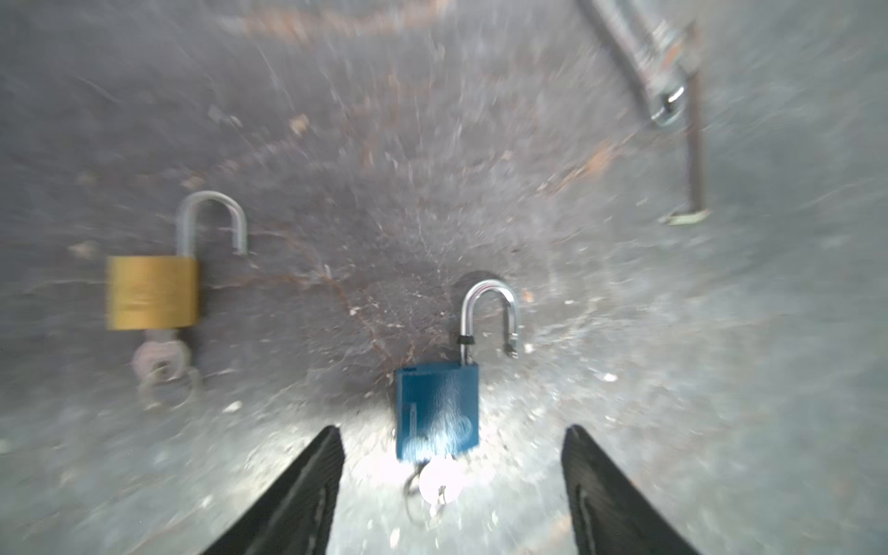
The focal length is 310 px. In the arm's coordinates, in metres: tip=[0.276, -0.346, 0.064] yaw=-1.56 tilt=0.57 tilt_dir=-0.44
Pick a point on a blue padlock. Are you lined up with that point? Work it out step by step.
Blue padlock: at (437, 408)
Going straight down, the gripper lands at: (421, 399)
Gap right in the image ≈ 0.008 m
Gap up in the image ≈ -0.005 m
Image right, in the arm's axes = (cos(yaw), sin(yaw)) = (cos(-1.56), sin(-1.56)) = (0.011, -1.000)
Image up, in the arm's axes = (-sin(yaw), cos(yaw)) = (1.000, 0.011)
Move = gap right · image right + gap up · image up = 0.008 · (0.011, -1.000) + (-0.005) · (1.000, 0.011) = (-0.005, -0.008) m
Goal = tip + move = (0.276, -0.346) + (-0.005, -0.008) = (0.271, -0.354) m
Length of the move = √((-0.005)² + (-0.008)²) = 0.009 m
Lined up (within 0.02 m)? 0.009 < 0.02, so yes
